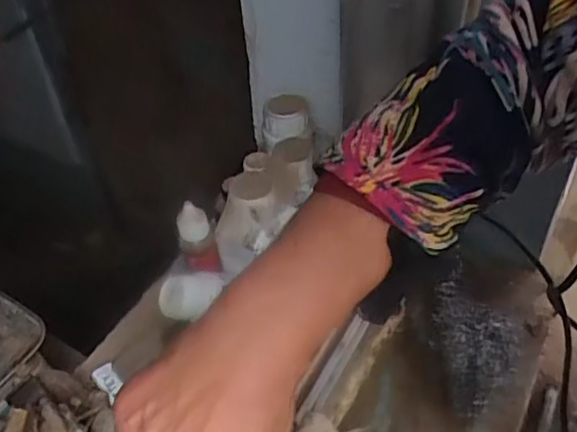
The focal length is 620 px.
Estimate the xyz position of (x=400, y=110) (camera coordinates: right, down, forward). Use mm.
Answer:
(55, -52, 304)

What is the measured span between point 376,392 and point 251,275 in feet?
0.63

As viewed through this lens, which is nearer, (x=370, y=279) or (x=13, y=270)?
(x=370, y=279)

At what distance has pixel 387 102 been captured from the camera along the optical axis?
0.31 m

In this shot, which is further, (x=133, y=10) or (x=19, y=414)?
(x=133, y=10)

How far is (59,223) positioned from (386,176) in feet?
5.55

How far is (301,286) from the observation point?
0.972 ft

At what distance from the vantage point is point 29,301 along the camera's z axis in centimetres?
202.9

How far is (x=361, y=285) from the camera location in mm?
302

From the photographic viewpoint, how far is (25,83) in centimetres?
148.5

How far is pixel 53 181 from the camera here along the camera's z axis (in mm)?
1713

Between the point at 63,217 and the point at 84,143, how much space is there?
13.32 inches

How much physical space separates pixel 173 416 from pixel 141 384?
2.5 cm

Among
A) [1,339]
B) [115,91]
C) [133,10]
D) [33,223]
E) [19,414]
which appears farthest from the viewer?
[33,223]

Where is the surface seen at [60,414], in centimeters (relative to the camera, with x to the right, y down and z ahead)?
(-13.6, 11.9, 36.7)

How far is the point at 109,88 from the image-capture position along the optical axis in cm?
138.8

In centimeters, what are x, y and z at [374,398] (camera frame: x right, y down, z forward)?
(6.2, 13.2, 44.6)

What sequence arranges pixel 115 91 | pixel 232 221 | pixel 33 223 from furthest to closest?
pixel 33 223
pixel 115 91
pixel 232 221

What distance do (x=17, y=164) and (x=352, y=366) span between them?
59.10 inches

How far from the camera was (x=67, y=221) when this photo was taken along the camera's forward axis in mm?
1810

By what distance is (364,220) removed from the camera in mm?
296

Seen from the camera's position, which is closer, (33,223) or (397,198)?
(397,198)

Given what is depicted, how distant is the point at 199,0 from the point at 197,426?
84.9 cm
